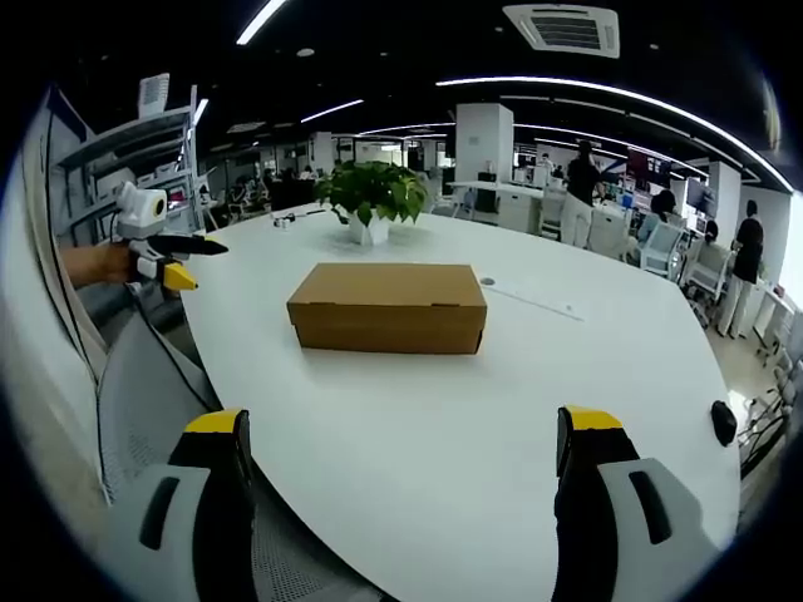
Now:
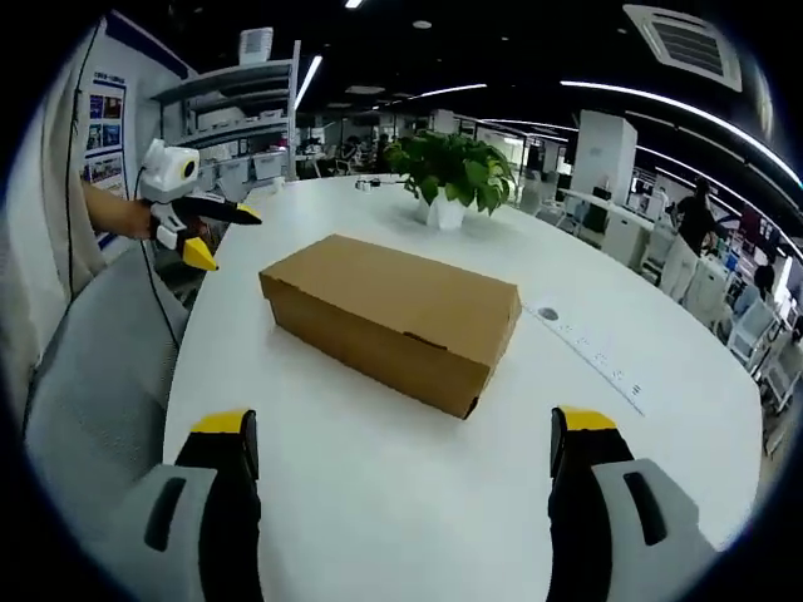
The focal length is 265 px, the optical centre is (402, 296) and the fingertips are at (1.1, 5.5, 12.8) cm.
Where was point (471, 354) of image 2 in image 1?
[473, 304]
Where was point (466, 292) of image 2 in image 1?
[444, 276]
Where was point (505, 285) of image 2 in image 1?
[461, 266]
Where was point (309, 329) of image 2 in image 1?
[343, 335]
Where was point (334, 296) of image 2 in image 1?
[368, 300]
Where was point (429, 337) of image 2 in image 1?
[445, 302]
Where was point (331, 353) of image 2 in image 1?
[359, 348]
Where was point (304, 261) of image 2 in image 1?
[317, 285]
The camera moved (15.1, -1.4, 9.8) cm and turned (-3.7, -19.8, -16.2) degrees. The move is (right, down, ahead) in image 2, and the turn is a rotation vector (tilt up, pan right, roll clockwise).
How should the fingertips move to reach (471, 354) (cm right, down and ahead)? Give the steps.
Match in image 1: (473, 304)
Lens distortion: small
Corrected for the turn = (473, 304) rotated by (3.7, 19.8, 16.2) degrees = (581, 324)
Disparity in x = 581 - 471 = 110 px
Pixels from centre = 581 - 402 = 179 px
Depth = (focal length · move right - pixels from centre · move ahead) / disparity = (265 · 15.1 - 179 · 9.8) / 110 = (4001.5 - 1754.2) / 110 = 2247.3 / 110 = 20.4 cm
Right of the camera ≈ 5.5 cm
Down from the camera ≈ 4.7 cm
Offset = (right, down, depth) - fingertips = (5.5, 4.7, 20.4) - (1.1, 5.5, 12.8) = (4.4, -0.8, 7.6) cm
If I closed now, would that point be between the fingertips? no
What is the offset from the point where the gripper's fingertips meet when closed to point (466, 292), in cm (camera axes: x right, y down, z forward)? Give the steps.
Match in image 1: (444, 276)
Lens distortion: small
Corrected for the turn = (444, 276) rotated by (3.7, 19.8, 16.2) degrees = (554, 283)
Disparity in x = 554 - 466 = 88 px
Pixels from centre = 554 - 402 = 152 px
Depth = (focal length · move right - pixels from centre · move ahead) / disparity = (265 · 15.1 - 152 · 9.8) / 88 = (4001.5 - 1489.6) / 88 = 2511.9 / 88 = 28.5 cm
Right of the camera = (x - centre x) · depth / focal length = (466 - 402) · 28.5 / 265 = 6.9 cm
Down from the camera = (y - centre y) · depth / focal length = (292 - 296) · 28.5 / 265 = -0.4 cm
Offset = (right, down, depth) - fingertips = (6.9, -0.4, 28.5) - (1.1, 5.5, 12.8) = (5.8, -5.9, 15.7) cm
If I closed now, would that point be between the fingertips? no
